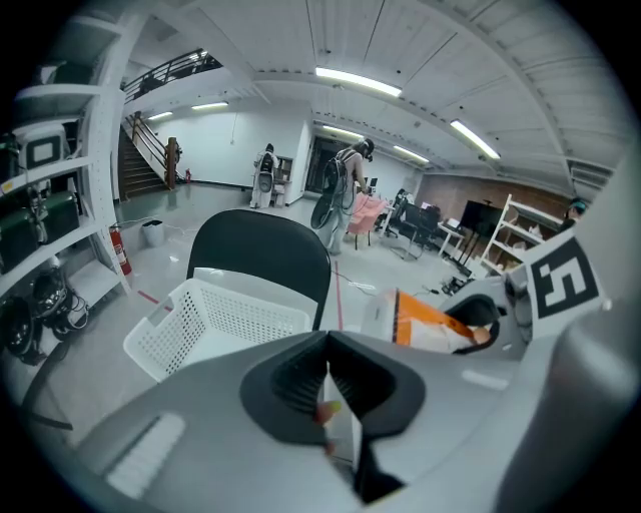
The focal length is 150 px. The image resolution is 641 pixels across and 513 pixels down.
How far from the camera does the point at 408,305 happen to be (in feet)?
0.473

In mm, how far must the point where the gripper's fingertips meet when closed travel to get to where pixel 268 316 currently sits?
312

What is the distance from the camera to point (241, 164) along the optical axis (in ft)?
11.259

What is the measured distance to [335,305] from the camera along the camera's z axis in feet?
4.120

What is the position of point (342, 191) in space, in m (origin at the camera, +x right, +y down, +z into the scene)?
(0.190, -0.757, 1.685)

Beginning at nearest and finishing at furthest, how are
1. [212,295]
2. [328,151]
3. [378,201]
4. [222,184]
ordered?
[212,295], [378,201], [222,184], [328,151]

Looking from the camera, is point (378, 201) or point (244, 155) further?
point (244, 155)

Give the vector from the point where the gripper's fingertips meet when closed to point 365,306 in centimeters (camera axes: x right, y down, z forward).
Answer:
(35.1, 40.3, 121.0)

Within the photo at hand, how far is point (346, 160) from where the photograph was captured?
61.18 inches

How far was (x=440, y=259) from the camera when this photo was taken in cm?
331.0

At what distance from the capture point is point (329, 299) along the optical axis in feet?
4.281

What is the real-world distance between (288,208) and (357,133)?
303.0 centimetres

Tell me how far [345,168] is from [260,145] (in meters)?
3.161

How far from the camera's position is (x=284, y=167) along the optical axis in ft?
11.426

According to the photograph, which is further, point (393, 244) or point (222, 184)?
point (222, 184)

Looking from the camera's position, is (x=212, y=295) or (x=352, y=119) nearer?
(x=212, y=295)

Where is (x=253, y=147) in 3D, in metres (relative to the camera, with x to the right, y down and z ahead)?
(-1.895, -2.866, 3.252)

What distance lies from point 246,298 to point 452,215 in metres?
5.584

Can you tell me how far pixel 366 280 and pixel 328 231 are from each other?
2.529 feet

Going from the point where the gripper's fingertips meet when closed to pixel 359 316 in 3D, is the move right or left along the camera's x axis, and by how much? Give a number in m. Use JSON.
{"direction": "right", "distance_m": 0.270}

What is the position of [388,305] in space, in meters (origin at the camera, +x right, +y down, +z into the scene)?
(0.069, 0.054, 0.156)

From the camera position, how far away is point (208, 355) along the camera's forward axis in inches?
13.41

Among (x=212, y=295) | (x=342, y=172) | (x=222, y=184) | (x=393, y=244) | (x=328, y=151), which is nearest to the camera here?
(x=212, y=295)

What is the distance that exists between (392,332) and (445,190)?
6230 millimetres

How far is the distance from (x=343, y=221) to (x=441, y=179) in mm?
5332

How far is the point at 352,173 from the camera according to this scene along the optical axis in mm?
1623

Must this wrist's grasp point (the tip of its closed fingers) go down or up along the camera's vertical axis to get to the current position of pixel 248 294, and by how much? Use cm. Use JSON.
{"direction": "down", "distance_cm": 6.1}
